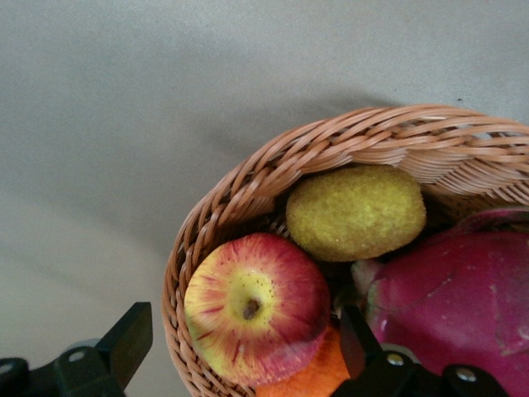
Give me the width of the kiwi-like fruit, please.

4 centimetres

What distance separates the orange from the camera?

15 centimetres

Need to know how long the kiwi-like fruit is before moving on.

6 centimetres

